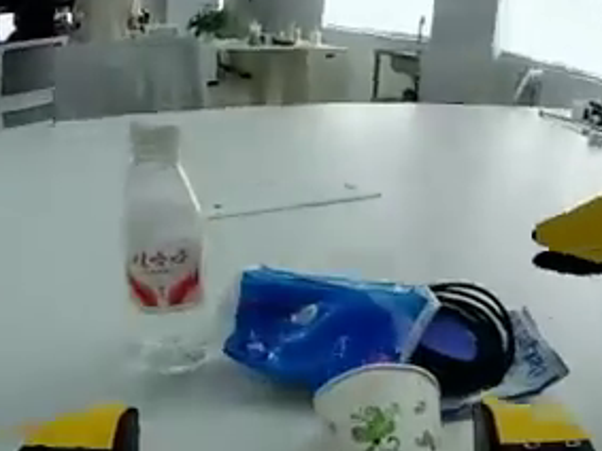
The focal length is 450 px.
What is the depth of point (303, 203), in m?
0.589
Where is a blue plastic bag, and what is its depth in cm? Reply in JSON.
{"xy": [305, 328], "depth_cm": 29.4}
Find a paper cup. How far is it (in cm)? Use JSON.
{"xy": [381, 409], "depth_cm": 21.2}
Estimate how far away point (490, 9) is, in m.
2.634
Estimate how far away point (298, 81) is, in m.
3.617
